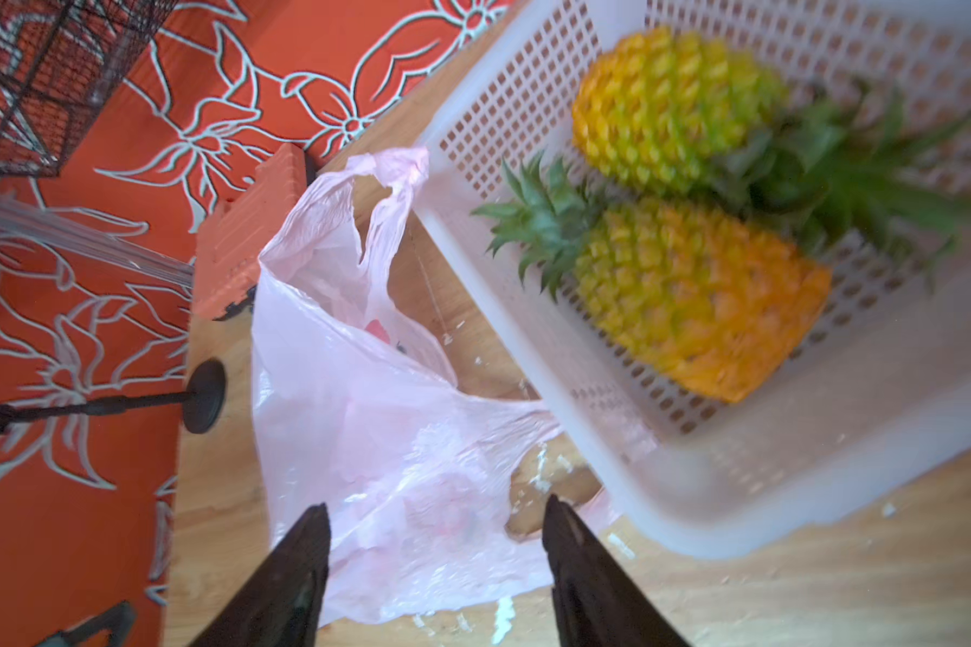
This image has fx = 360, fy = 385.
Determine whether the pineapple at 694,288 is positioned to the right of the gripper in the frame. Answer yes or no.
Yes
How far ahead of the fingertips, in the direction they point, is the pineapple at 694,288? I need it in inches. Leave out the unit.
4.8
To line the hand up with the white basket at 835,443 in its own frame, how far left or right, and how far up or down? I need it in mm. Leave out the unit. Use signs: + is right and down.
183, 37
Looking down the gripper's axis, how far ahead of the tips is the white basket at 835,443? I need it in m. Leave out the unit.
0.065
